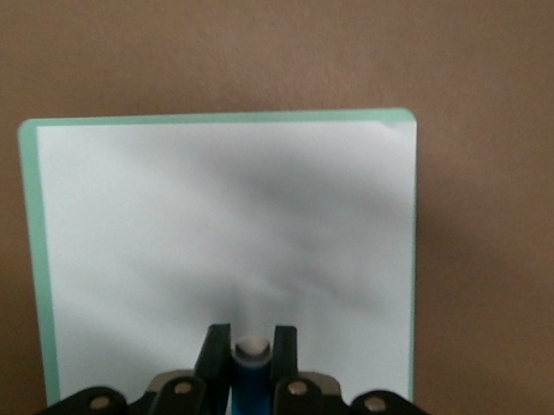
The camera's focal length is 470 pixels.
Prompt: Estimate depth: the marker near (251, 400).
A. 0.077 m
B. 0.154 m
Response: B

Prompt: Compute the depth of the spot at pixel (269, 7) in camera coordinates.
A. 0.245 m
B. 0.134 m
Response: A

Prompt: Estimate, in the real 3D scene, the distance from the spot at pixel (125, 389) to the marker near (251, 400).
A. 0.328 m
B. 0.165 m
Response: B

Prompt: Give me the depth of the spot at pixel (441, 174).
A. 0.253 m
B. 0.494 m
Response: A

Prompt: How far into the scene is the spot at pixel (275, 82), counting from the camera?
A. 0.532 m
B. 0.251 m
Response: B

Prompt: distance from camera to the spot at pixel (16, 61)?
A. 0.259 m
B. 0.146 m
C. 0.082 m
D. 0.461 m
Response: A

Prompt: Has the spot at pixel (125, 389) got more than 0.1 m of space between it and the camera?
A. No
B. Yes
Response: B

